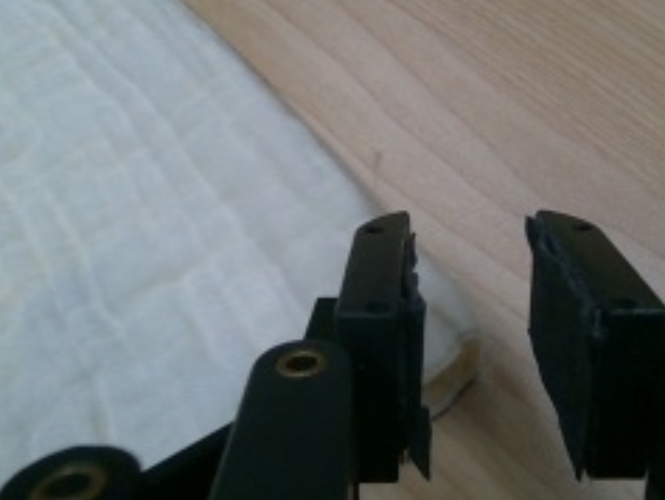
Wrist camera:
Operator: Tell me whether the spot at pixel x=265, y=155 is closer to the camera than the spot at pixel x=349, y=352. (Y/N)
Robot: N
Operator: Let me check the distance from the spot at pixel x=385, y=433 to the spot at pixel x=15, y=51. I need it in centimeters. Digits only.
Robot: 16.6
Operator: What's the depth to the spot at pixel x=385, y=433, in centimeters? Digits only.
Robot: 7.2
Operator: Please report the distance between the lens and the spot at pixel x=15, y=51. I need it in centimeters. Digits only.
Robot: 18.4
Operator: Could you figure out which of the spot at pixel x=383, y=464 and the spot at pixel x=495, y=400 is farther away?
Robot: spot at pixel x=495, y=400
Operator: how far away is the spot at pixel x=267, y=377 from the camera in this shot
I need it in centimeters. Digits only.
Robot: 6.7
